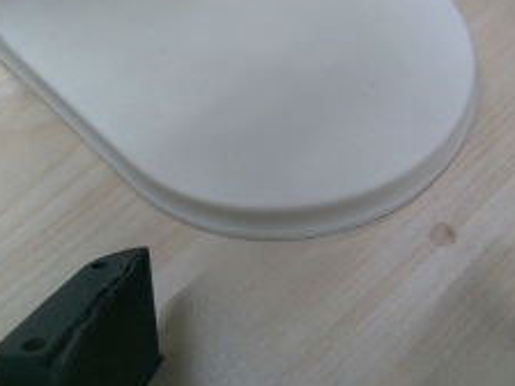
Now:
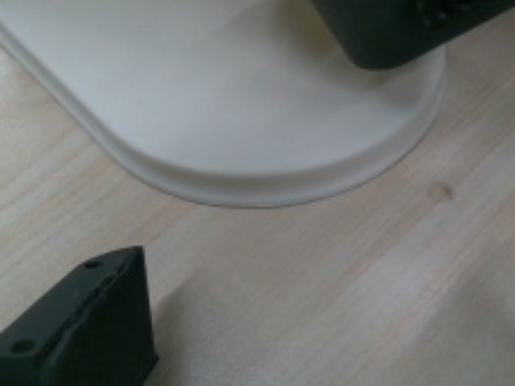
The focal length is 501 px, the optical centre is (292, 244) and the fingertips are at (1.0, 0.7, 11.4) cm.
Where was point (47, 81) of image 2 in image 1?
[50, 101]
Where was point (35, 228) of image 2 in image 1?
[41, 252]
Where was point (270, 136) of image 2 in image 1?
[282, 168]
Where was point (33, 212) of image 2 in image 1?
[38, 236]
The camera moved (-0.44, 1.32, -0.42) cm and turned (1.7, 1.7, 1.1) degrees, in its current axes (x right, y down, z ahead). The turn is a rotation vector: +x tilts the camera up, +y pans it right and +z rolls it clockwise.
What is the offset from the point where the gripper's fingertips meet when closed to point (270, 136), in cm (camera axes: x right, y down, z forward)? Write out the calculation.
Match in image 1: (282, 168)
Lens distortion: small
Corrected for the turn = (282, 168) rotated by (-1.7, -1.7, -1.1) degrees = (266, 183)
Shift in y = 183 - 136 = 47 px
Pixels from centre = 183 - 244 = -61 px
Depth = (focal length × move down - pixels from centre × move ahead) / shift = (501 × 1.32 - (-61) × (-0.42)) / 47 = (661.32 - 25.62) / 47 = 635.7 / 47 = 13.5 cm
Right of the camera = (x - centre x) × depth / focal length = (270 - 292) × 13.5 / 501 = -0.6 cm
Down from the camera = (y - centre y) × depth / focal length = (136 - 244) × 13.5 / 501 = -2.9 cm
Offset = (right, down, depth) - fingertips = (-0.6, -2.9, 13.5) - (1.0, 0.7, 11.4) = (-1.6, -3.6, 2.1) cm
Between the fingers? no
